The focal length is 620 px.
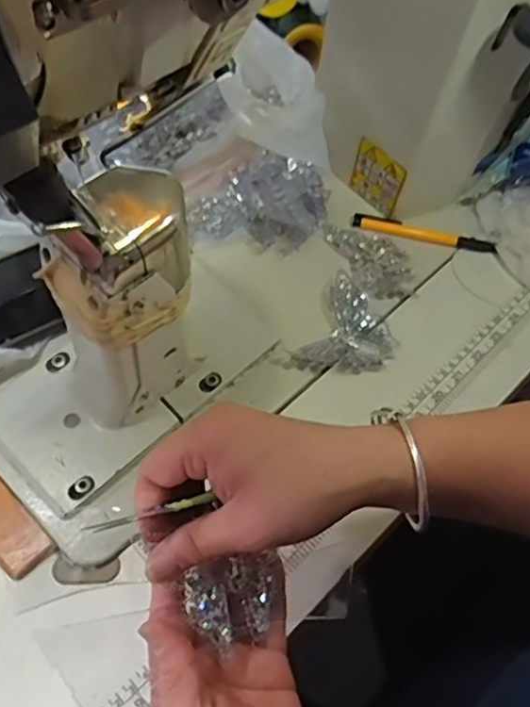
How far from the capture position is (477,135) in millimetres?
491

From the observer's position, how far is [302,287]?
51.2 cm

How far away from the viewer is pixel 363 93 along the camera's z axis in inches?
18.69

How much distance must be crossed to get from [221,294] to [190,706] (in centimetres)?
30.0

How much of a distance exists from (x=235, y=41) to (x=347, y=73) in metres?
0.250

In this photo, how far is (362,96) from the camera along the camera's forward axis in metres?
0.477

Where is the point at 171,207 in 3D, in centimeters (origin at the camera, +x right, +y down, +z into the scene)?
(-4.7, -7.3, 32.0)

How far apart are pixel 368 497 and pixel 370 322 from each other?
226 millimetres

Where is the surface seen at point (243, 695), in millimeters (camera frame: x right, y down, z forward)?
(-11, 174, 313)

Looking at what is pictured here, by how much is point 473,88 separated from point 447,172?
7.9cm

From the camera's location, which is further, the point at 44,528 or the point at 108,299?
the point at 44,528

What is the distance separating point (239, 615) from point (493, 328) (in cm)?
30.5

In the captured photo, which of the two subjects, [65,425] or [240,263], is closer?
[65,425]

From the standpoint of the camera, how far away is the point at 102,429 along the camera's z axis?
43.6 centimetres

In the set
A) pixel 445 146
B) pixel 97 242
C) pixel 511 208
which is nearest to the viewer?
pixel 97 242

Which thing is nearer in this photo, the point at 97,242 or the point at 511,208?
the point at 97,242

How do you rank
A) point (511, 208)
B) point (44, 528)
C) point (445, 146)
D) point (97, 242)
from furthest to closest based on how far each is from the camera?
point (511, 208) > point (445, 146) > point (44, 528) > point (97, 242)

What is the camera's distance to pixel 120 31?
20.6 centimetres

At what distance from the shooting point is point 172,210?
0.321 m

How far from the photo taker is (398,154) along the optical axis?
19.43 inches

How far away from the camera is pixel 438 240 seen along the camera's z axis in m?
0.541

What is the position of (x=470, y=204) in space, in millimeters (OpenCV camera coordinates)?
(185, -134, 556)

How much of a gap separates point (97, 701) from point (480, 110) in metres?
0.474
